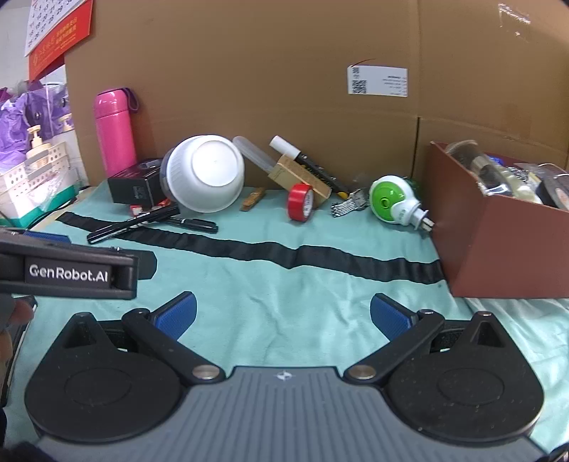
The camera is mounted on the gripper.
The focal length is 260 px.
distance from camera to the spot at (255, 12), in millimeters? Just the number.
266
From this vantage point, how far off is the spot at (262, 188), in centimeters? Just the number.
40.4
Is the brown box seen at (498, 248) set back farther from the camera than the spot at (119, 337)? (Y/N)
Y
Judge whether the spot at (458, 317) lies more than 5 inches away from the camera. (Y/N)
Y
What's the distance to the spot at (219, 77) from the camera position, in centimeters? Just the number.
33.0
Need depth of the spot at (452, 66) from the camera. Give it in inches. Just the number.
9.9
